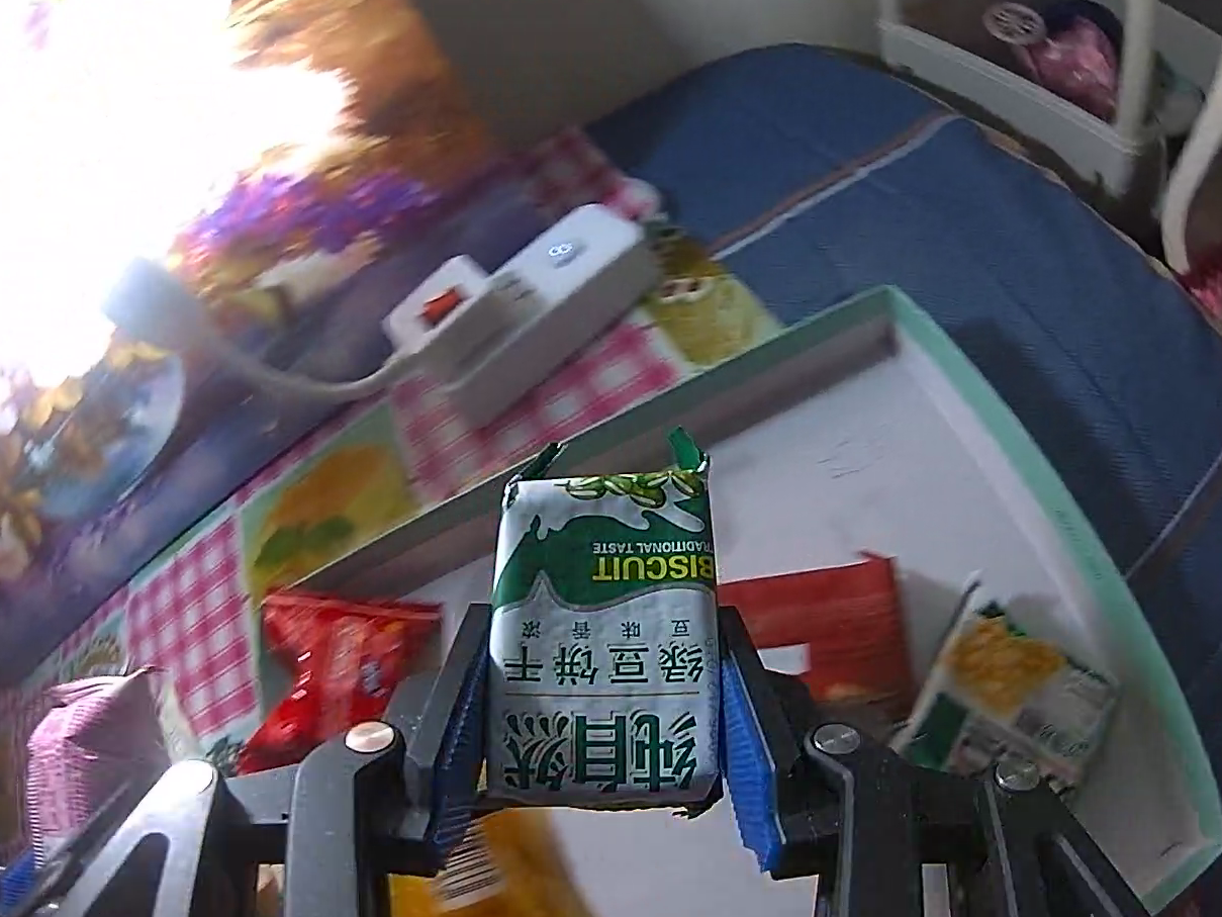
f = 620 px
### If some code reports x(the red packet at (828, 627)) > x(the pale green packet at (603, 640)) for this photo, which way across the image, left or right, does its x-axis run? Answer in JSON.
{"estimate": "right"}

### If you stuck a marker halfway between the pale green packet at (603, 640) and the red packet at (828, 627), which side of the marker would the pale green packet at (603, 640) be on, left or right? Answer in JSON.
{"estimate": "left"}

